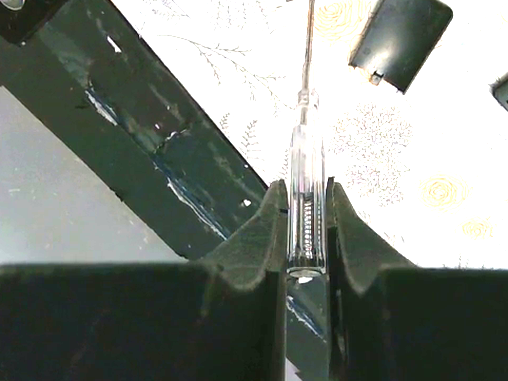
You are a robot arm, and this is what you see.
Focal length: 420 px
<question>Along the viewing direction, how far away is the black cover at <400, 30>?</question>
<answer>~23.1 centimeters.</answer>
